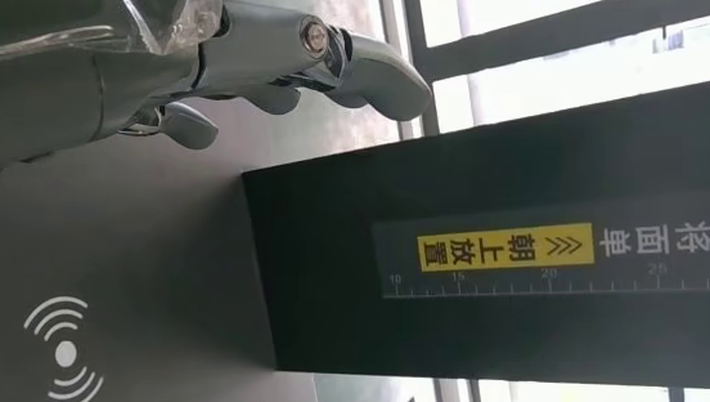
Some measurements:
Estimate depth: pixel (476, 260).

Around 29.4 centimetres.

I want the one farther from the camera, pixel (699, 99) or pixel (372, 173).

Pixel (372, 173).

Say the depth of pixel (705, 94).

Around 24.3 centimetres.

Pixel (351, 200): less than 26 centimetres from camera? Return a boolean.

False

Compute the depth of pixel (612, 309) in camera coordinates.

Around 26.9 centimetres.

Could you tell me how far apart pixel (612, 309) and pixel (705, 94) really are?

Around 9.8 centimetres.

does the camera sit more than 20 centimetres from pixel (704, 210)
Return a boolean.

True

